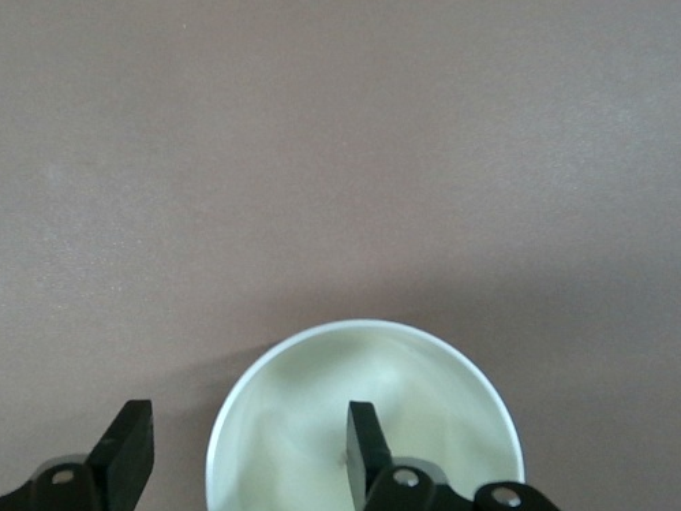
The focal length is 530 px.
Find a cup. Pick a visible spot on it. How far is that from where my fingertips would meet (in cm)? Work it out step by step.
Where the fingertips would meet: pixel (248, 445), depth ≈ 16.4 cm
Cup: pixel (279, 488), depth ≈ 18.8 cm
Ahead = object depth - fingertip depth = 18.8 - 16.4 = 2.4 cm
Right of the fingertips ≈ 1.0 cm
Down from the fingertips ≈ 2.5 cm
Straight-line distance = √(ahead² + right² + down²) = √(2.4² + 1.0² + 2.5²) = 3.6 cm
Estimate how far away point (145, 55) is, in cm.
21.7
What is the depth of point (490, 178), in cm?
21.4
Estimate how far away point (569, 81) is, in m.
0.22
